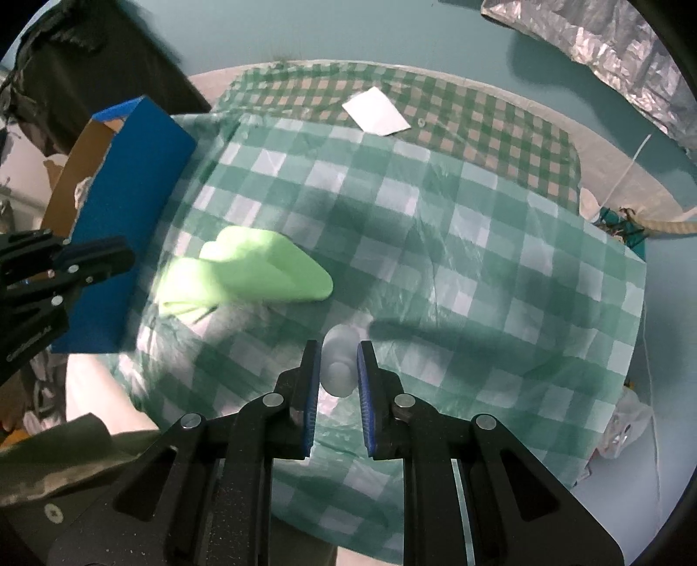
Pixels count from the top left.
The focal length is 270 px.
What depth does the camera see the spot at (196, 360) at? 9.3 inches
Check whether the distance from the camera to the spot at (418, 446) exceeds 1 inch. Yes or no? Yes
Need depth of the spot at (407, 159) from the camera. 8.9 inches
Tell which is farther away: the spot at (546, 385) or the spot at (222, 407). The spot at (222, 407)
